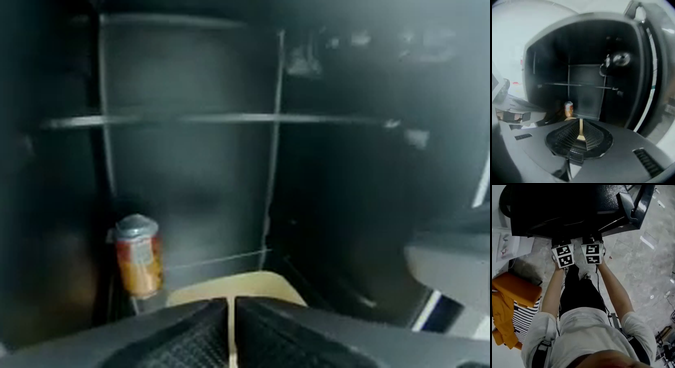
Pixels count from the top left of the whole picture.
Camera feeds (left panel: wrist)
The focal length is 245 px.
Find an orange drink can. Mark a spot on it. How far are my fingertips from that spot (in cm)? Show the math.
Where the fingertips would meet: pixel (239, 294), depth ≈ 11.0 cm
Orange drink can: pixel (135, 256), depth ≈ 30.5 cm
Forward = object depth - fingertip depth = 30.5 - 11.0 = 19.5 cm
Right of the fingertips ≈ -12.1 cm
Down from the fingertips ≈ 4.5 cm
Total distance = √(forward² + right² + down²) = √(19.5² + (-12.1)² + 4.5²) = 23.4 cm
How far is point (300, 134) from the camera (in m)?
0.356
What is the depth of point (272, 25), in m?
0.340
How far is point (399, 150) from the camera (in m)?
0.210
